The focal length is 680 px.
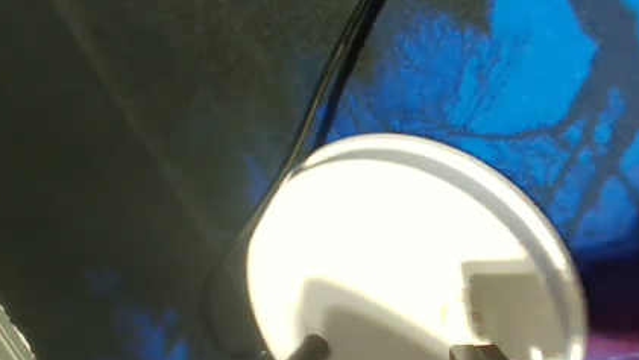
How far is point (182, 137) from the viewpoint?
321 millimetres

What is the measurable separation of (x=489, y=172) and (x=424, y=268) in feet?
0.135

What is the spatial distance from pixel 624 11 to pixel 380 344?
0.148 metres

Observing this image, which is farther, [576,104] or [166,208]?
[166,208]

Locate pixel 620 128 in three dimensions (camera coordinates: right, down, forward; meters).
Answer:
(0.096, -0.016, 0.215)

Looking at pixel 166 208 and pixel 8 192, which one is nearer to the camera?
pixel 166 208

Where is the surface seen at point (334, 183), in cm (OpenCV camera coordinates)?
(0.6, 0.1, 25.5)

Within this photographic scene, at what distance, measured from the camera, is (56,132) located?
1.213ft

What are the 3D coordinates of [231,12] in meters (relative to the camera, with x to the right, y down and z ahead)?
(-0.035, -0.066, 0.279)

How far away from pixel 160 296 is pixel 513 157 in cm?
22.1

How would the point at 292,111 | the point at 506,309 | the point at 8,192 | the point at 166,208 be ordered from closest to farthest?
the point at 506,309, the point at 292,111, the point at 166,208, the point at 8,192

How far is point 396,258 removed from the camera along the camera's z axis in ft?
0.816

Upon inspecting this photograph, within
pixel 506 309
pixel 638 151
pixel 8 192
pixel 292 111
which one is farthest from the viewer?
pixel 8 192

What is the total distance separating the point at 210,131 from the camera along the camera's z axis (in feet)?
1.021

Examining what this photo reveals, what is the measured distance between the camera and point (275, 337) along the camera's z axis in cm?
30.4

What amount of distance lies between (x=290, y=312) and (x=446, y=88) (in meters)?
0.116

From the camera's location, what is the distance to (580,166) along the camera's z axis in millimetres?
226

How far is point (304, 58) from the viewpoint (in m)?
0.269

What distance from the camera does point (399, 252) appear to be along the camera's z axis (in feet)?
0.811

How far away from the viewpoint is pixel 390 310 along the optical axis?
0.844ft

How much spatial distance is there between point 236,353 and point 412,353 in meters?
0.132

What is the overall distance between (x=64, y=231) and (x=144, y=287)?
0.198 ft

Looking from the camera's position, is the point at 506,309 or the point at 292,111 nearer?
the point at 506,309
